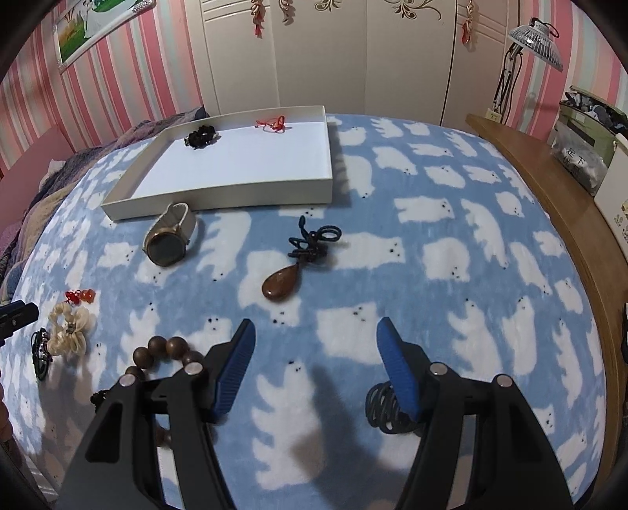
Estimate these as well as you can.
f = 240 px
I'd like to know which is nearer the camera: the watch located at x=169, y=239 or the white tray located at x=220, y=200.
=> the watch
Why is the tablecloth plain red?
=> It isn't; it's blue with white bear shapes.
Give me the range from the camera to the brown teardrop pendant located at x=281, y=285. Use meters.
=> 0.192 metres
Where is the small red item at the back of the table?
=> It is in the white tray, next to a black item.
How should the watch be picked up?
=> Gently by the strap, avoiding the face.
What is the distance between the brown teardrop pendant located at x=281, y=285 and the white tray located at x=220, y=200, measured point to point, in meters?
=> 0.126 metres
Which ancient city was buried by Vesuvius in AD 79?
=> Pompeii
